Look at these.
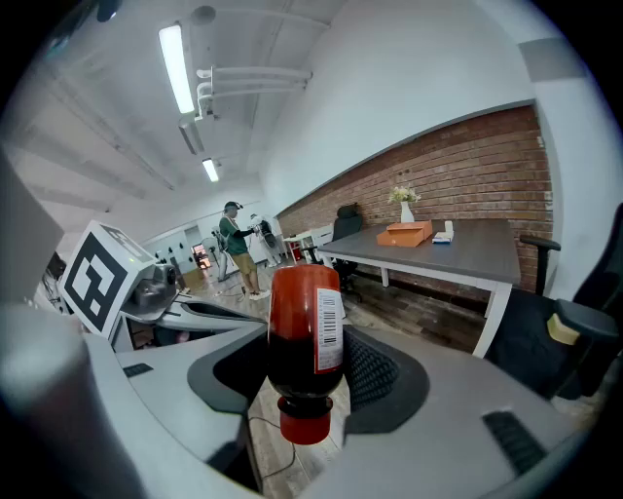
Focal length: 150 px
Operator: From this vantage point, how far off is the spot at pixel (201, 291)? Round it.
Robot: About 3.5 m.
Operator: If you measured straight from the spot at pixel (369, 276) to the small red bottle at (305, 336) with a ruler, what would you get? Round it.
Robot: About 1.9 m.
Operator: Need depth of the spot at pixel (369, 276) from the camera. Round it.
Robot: About 1.8 m.
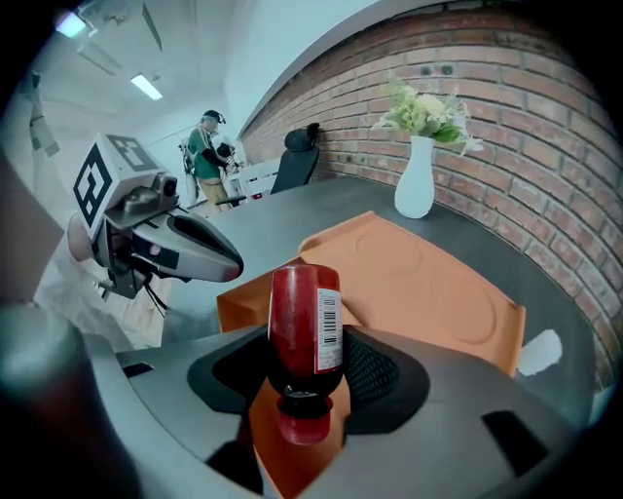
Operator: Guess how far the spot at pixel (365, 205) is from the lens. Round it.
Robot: About 0.4 m.
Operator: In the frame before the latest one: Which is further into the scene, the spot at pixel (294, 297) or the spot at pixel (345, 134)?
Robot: The spot at pixel (345, 134).
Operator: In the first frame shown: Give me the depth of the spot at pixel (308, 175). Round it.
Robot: About 2.0 m.
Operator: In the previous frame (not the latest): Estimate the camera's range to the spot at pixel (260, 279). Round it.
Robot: About 3.2 m.
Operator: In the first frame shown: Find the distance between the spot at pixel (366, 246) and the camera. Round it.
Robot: About 0.9 m.
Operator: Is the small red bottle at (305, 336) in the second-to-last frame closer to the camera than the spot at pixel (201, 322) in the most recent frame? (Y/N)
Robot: Y.
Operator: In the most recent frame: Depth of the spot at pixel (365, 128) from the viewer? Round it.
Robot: About 0.5 m.
